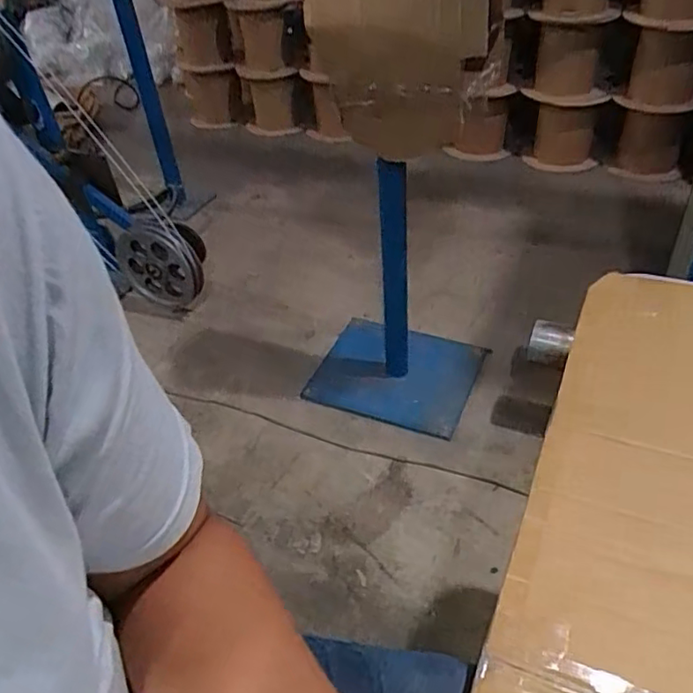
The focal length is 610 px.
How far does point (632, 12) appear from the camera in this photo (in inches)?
89.11

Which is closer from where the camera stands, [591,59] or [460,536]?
[460,536]

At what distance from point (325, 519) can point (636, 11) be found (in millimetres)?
2142

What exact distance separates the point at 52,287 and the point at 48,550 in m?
0.105

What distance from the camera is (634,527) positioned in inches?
22.46

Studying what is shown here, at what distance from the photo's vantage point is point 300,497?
4.887ft

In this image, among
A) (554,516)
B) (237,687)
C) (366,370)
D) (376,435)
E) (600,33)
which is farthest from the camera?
(600,33)

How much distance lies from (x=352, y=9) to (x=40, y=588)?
3.551 feet

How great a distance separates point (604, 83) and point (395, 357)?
160.0cm

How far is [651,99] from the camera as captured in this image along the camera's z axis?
8.022 feet

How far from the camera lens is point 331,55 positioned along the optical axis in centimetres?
116.7

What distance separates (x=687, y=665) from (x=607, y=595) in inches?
2.93

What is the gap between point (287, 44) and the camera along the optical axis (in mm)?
2584

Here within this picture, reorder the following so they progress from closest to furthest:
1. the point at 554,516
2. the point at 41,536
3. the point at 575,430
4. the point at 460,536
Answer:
the point at 41,536, the point at 554,516, the point at 575,430, the point at 460,536

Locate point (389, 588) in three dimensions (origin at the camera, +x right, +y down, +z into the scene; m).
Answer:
(0.092, 0.520, 1.297)

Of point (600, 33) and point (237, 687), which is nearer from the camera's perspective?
point (237, 687)

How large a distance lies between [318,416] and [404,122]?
793 mm

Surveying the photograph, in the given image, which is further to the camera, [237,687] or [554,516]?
[554,516]

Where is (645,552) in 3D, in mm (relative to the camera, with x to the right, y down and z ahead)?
(274, 189, 551)

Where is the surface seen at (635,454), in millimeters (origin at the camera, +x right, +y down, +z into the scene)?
(302, 113, 632)

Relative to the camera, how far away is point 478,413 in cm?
163.4

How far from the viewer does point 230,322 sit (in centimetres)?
222.3

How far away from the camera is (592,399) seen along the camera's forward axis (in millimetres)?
685
